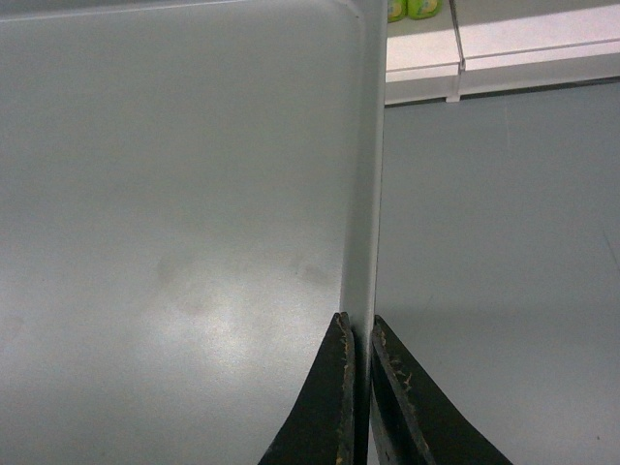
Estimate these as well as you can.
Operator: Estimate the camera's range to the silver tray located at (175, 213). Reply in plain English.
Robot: The depth is 126 mm.
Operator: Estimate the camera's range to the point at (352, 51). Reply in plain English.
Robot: The depth is 144 mm.
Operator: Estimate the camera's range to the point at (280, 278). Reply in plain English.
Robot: The depth is 112 mm.
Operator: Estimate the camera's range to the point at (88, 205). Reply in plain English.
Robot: The depth is 132 mm.
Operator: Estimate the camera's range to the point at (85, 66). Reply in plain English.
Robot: The depth is 162 mm.
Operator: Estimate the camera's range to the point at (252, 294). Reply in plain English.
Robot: The depth is 112 mm.
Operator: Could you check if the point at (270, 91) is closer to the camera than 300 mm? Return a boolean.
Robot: True
